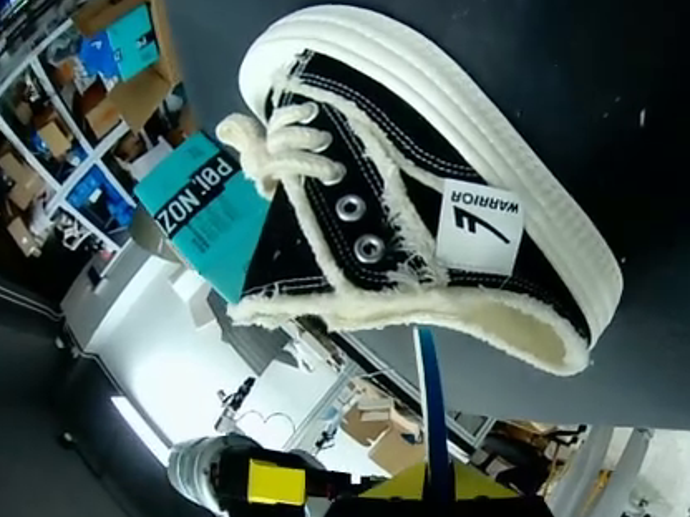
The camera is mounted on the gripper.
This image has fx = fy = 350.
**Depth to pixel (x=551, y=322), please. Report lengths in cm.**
roughly 13.0 cm

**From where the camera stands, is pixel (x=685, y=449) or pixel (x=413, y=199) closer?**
pixel (x=413, y=199)

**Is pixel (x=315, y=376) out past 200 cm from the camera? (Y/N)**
Y

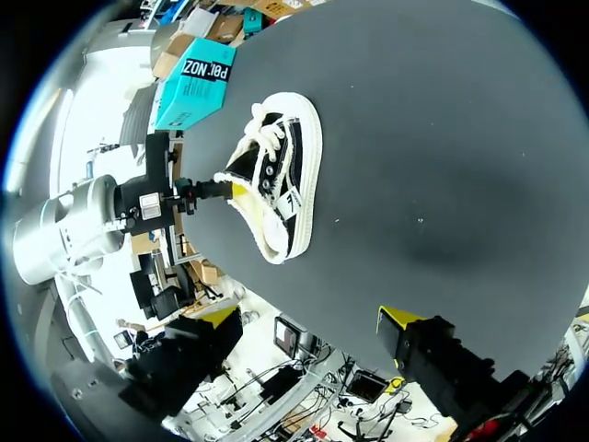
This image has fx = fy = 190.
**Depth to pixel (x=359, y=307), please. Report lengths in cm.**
roughly 26.9 cm

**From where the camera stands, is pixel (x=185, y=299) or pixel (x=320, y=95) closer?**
pixel (x=320, y=95)

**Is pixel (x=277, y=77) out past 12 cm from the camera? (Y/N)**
Y

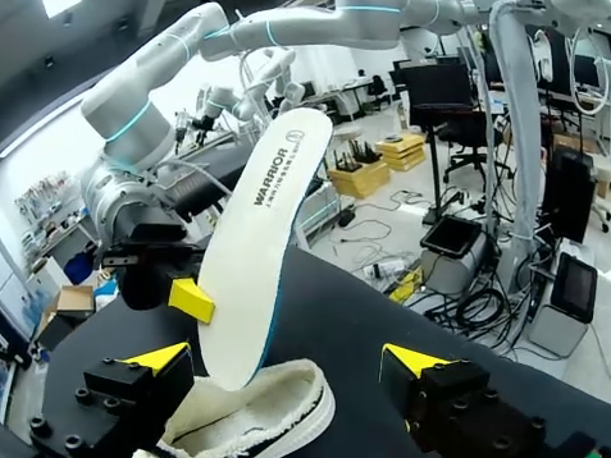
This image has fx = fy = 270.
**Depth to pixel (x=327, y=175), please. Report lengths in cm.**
roughly 241.6 cm

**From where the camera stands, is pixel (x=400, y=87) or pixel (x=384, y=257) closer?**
pixel (x=384, y=257)

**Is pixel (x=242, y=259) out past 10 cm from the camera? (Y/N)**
Y

